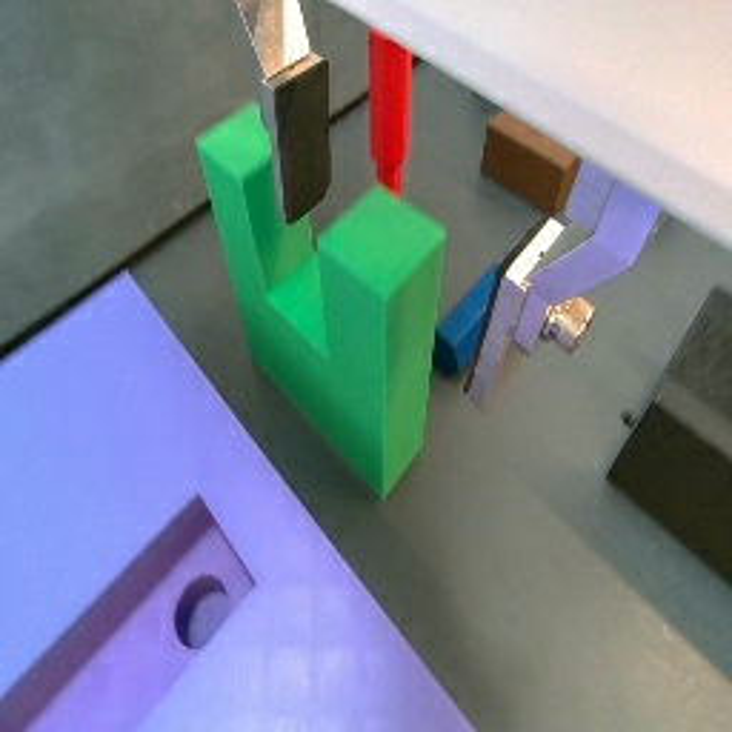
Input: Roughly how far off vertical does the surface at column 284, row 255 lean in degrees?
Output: 1 deg
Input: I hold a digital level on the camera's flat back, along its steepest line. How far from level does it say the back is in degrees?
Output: 39 deg
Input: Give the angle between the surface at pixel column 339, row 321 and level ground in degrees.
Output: 89 deg
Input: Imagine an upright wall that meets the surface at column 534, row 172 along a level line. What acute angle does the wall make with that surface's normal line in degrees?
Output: 88 deg
